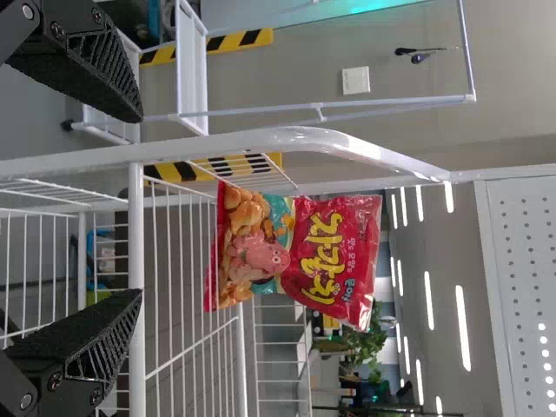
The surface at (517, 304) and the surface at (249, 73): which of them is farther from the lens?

the surface at (249, 73)

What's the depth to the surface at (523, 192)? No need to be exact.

~0.4 m

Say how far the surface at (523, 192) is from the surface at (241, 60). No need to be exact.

~1.5 m

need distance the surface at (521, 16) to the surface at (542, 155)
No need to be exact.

~0.6 m

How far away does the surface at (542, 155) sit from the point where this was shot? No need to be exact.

~1.4 m

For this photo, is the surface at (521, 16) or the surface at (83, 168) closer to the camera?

the surface at (83, 168)

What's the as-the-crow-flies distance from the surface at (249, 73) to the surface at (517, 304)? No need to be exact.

~1.5 m

